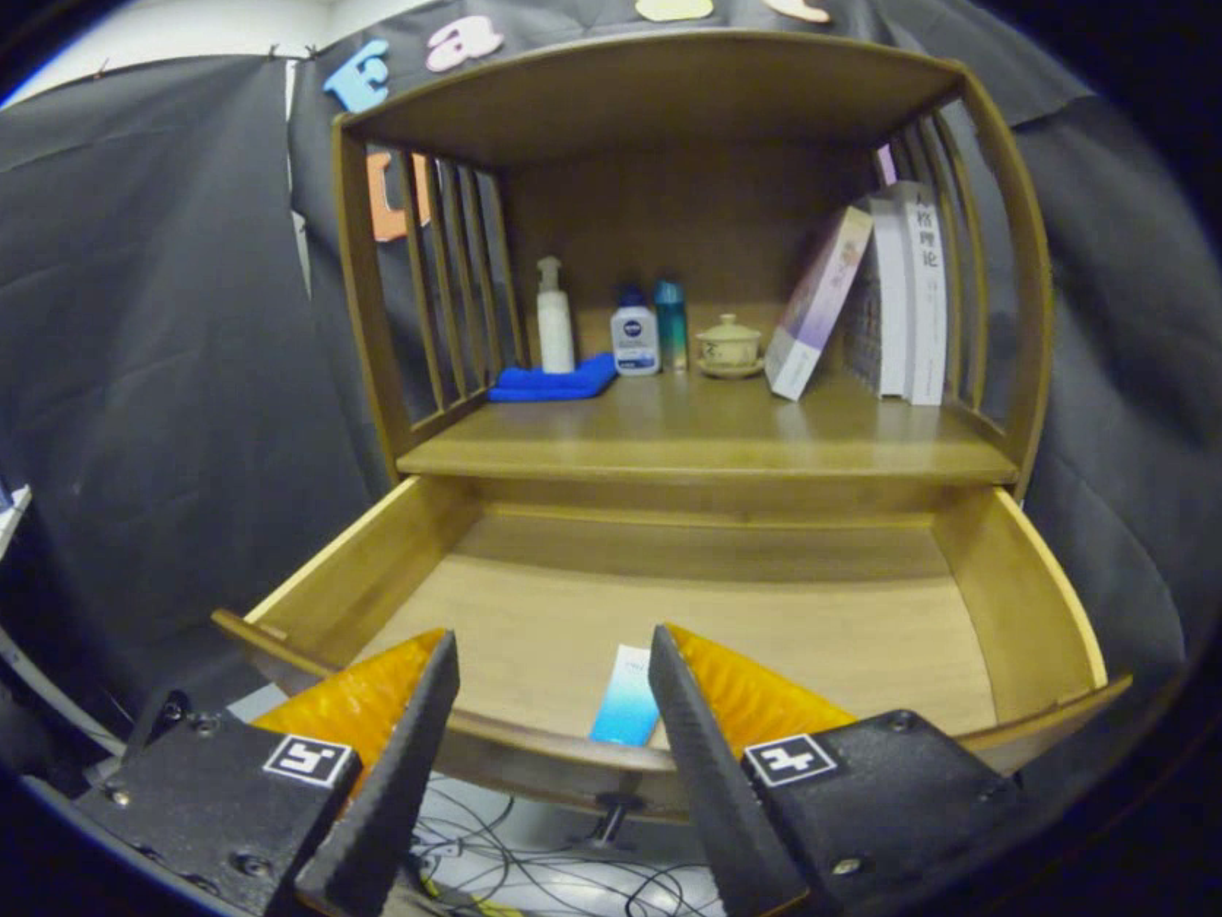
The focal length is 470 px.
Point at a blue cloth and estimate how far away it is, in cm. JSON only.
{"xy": [578, 384], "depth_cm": 54.8}
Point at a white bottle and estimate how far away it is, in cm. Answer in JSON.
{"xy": [552, 300], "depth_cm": 60.9}
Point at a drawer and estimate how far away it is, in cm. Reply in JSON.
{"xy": [882, 584], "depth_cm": 30.5}
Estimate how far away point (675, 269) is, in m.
0.581
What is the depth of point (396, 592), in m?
0.375
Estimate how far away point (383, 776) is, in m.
0.063
